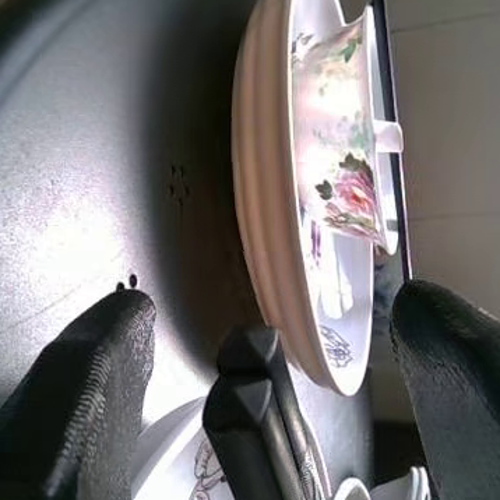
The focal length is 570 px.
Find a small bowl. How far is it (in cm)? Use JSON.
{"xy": [340, 140], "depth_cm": 26.8}
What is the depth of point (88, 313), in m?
0.096
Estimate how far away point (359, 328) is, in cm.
34.9
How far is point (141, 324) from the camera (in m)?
0.101
